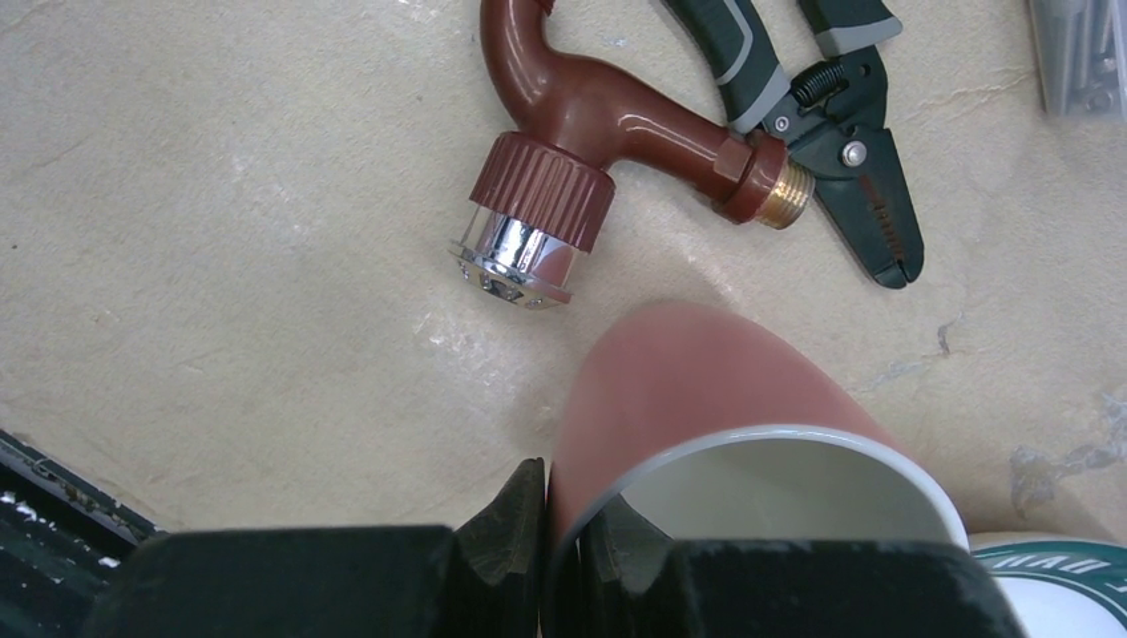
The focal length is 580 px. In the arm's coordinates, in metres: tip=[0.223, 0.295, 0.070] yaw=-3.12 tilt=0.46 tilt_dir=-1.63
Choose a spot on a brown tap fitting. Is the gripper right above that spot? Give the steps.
Brown tap fitting: at (597, 120)
Going straight down, the gripper lands at: (564, 468)
Error right in the picture ≈ 0.011 m
Error up in the picture ≈ 0.085 m
Picture right, in the arm's axes = (cos(yaw), sin(yaw)) = (cos(-3.12), sin(-3.12)) = (-1.000, -0.022)
Picture up, in the arm's axes = (-sin(yaw), cos(yaw)) = (0.022, -1.000)
Move = error right × picture right + error up × picture up = 0.011 × (-1.000, -0.022) + 0.085 × (0.022, -1.000) = (-0.009, -0.085) m
New position = tip + move = (0.223, 0.295) + (-0.009, -0.085) = (0.214, 0.210) m
Length of the move = √((-0.009)² + (-0.085)²) = 0.085 m
Lined up (within 0.02 m)? 0.085 ≥ 0.02, so no
